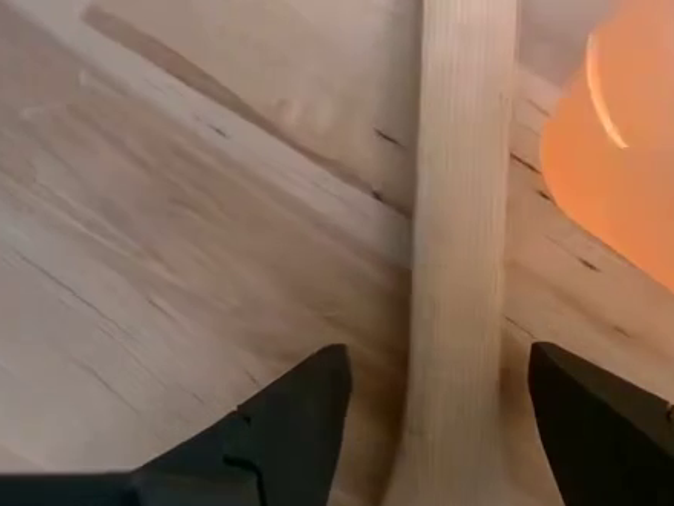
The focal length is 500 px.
Operator: if the hand moves 1 inch straight ahead, does it still fall short of the pale wooden fork at pixel (463, 230)
Robot: no
Operator: Alignment to the pale wooden fork at pixel (463, 230), two components please: lateral and vertical. Round it. Answer in a sentence.
Robot: The planar move that aligns the end effector with the pale wooden fork at pixel (463, 230) is 0 inches right and 1 inch up.
